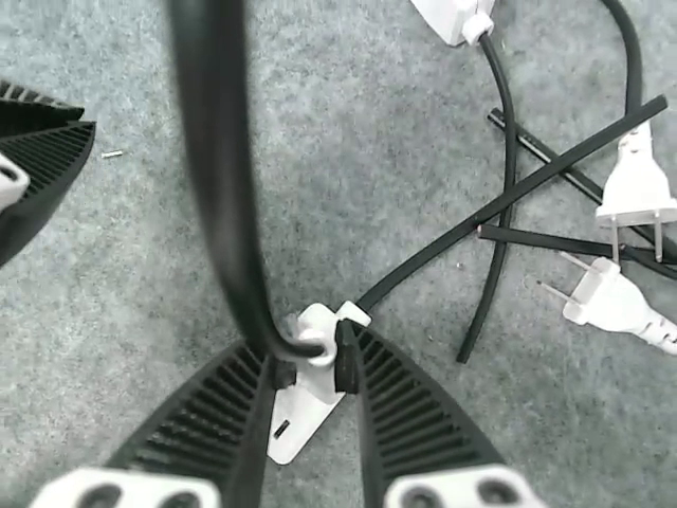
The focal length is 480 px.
Estimate depth: the white connector at (299,410). I need it in inches. -> 7.0
Distance from the spot at pixel (638,254) to the white connector at (299,410)? I need it in inches. -> 5.5
From the camera's point of view, is the spot at pixel (655,277) or the spot at pixel (60,333) farther away? -> spot at pixel (60,333)
Let me know whether the spot at pixel (638,254) is farther from the camera than 3.1 inches. Reply YES or NO. -> YES
